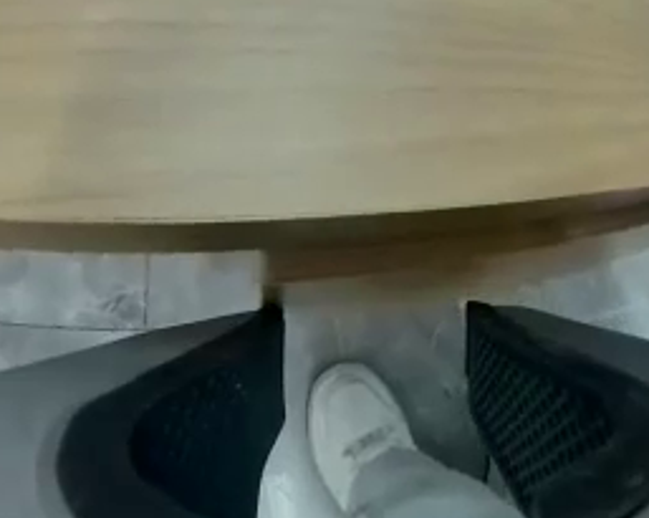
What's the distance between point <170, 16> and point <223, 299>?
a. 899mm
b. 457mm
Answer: b
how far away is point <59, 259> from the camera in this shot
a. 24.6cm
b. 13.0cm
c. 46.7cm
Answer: c
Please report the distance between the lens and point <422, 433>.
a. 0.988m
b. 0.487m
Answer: b
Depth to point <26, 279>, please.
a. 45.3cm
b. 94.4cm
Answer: a
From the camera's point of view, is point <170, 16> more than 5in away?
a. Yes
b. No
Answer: b
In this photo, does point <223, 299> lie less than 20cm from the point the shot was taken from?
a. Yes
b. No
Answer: b
